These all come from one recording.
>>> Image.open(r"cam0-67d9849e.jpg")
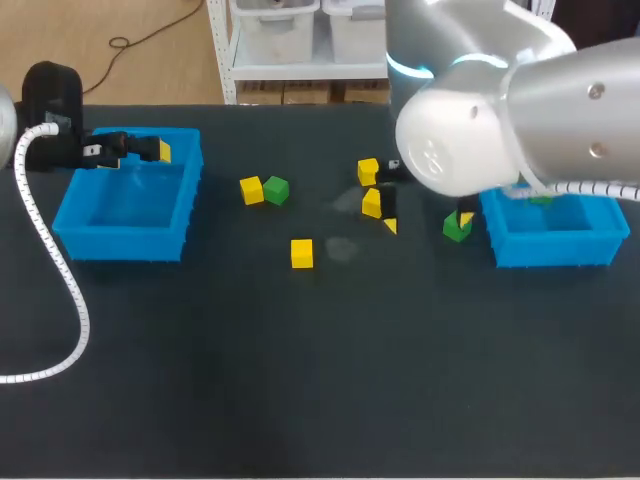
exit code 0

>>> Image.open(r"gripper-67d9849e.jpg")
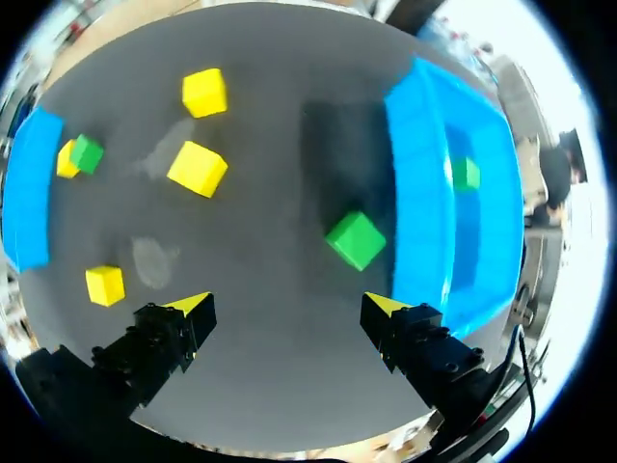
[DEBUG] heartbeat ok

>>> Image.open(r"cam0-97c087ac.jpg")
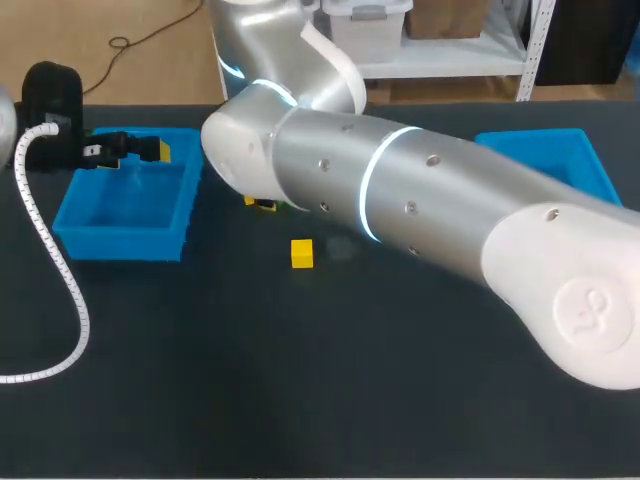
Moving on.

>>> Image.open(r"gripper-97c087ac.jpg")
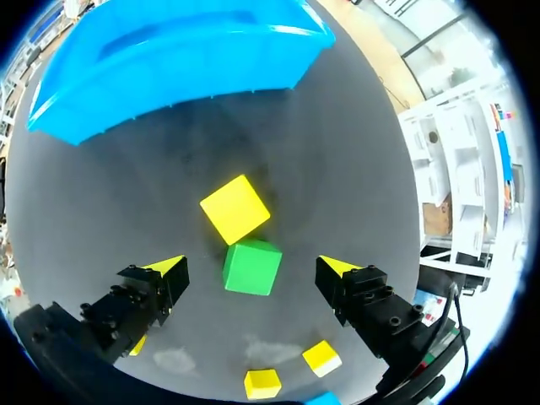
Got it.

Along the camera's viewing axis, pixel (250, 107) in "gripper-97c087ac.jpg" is 12.9 cm out.
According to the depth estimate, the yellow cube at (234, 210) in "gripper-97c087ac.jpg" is 9.7 cm from the camera.
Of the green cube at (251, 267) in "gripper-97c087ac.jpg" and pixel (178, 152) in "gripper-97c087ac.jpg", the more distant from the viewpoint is pixel (178, 152) in "gripper-97c087ac.jpg".
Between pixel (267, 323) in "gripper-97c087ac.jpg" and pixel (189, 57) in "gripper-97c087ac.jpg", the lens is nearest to pixel (189, 57) in "gripper-97c087ac.jpg".
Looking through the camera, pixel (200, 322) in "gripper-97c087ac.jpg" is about 11.4 cm away.
